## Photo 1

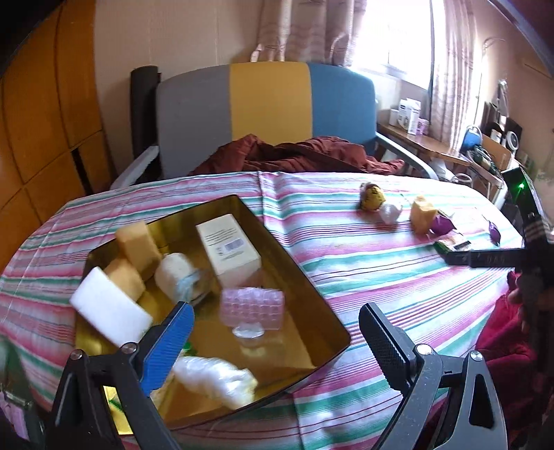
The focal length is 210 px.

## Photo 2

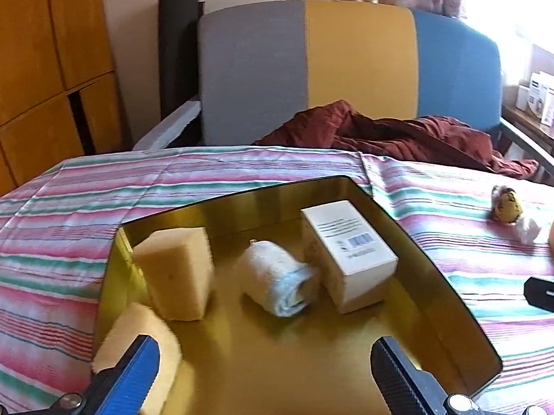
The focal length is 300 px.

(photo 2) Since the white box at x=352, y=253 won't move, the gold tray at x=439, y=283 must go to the left in the image to meet it.
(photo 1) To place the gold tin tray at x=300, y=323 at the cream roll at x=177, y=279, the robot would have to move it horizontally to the left in the image.
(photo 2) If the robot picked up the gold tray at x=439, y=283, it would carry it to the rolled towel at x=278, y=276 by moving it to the left in the frame.
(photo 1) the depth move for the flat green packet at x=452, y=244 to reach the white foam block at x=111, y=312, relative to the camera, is closer
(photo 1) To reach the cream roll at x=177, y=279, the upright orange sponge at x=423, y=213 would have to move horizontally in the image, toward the left.
